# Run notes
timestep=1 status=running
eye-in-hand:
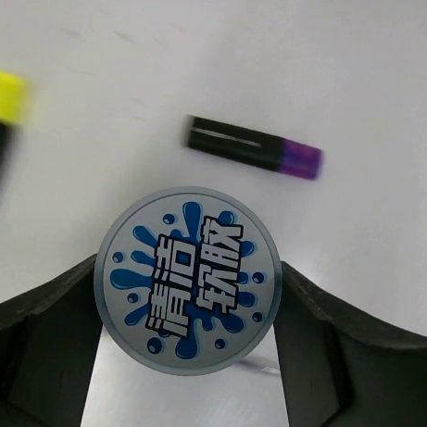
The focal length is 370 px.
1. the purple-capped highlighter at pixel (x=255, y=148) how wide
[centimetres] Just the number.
2.6
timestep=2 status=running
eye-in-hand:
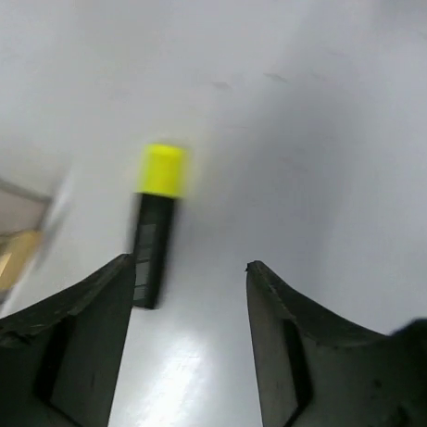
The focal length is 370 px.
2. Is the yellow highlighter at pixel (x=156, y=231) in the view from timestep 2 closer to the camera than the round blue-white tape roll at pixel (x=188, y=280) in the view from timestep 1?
No.
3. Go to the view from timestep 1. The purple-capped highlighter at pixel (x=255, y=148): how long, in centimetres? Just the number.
10.6
